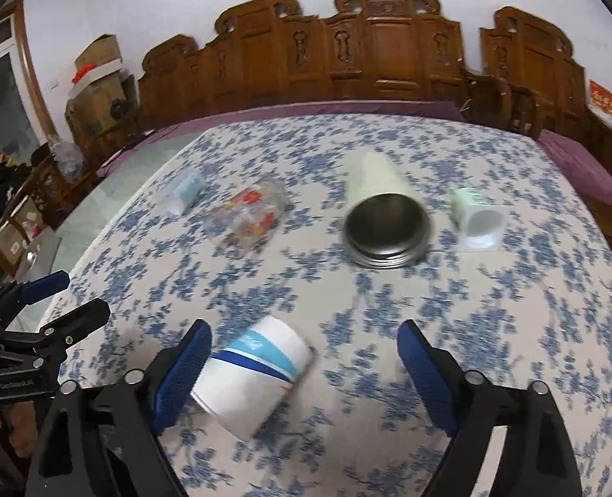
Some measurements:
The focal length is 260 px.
**Question:** What's the distance from my viewpoint to the point at (238, 56) (cm)? Number only.
**Answer:** 114.5

**Question:** Judging by depth only, is the point at (143, 314) nearer to the viewer than the point at (513, 307)?
**Answer:** nope

**Question:** The point at (451, 310) is how far from the camera (cm)? Number only.
**Answer:** 21.9

**Question:** Find the distance between the point at (275, 89) and the camera. (in cm) Number only.
**Answer:** 120.7

**Question:** camera to the point at (293, 240) distance pls
(in cm) Number only.
**Answer:** 32.0

**Question:** Is distance camera to the point at (171, 81) smaller than 70 cm?
**Answer:** nope

**Question:** Distance, the point at (275, 89) to the point at (238, 56) (cm)? Number only.
**Answer:** 32.0

